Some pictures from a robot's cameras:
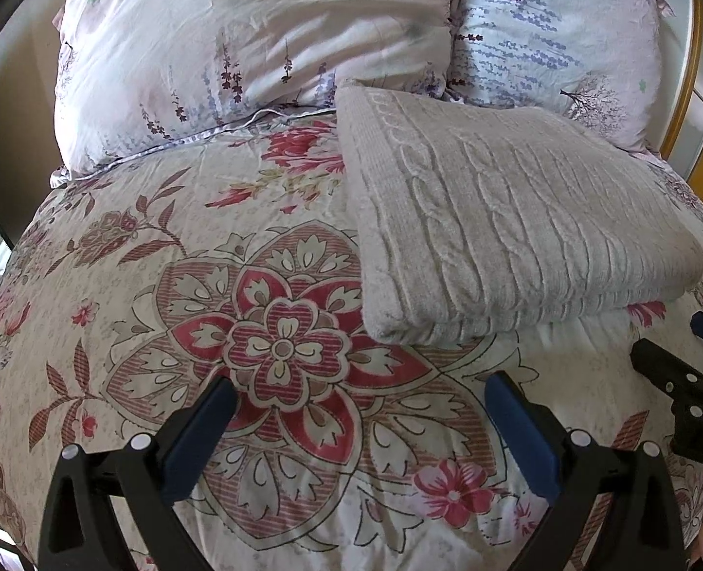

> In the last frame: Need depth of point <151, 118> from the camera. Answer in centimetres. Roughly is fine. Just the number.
22
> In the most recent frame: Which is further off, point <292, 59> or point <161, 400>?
point <292, 59>
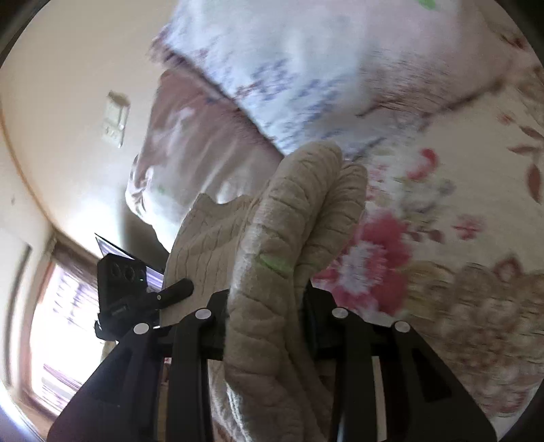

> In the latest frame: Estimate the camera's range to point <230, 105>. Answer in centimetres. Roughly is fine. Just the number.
29
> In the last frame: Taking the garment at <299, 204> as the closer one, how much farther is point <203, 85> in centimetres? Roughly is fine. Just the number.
17
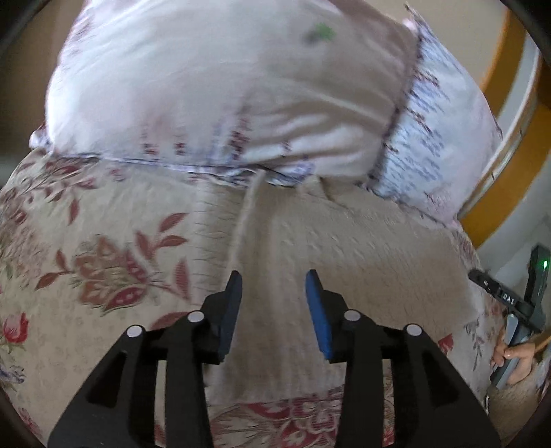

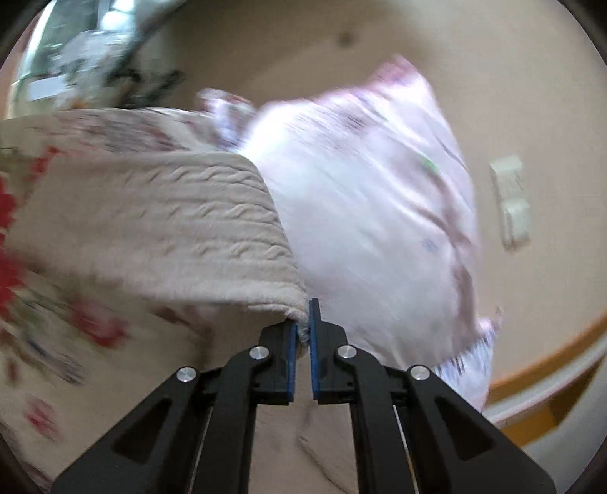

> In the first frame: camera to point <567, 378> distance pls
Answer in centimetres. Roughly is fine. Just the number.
10
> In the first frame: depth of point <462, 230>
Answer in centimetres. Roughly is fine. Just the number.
10
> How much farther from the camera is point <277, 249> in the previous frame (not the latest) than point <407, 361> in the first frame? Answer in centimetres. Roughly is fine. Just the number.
9
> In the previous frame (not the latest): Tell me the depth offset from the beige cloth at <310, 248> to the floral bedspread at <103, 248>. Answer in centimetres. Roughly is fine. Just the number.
-8
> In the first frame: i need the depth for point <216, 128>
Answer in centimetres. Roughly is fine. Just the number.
27
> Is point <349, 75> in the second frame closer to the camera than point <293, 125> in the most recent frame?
yes
